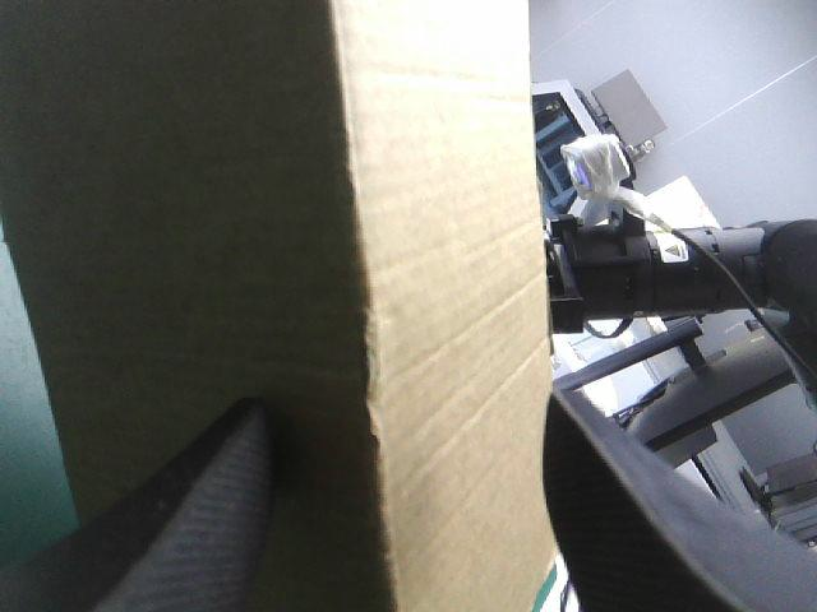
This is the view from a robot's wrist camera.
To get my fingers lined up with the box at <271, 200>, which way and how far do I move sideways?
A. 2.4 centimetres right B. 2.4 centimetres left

B.

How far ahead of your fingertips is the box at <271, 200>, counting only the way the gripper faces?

0.6 centimetres

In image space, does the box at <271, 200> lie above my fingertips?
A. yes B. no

A.

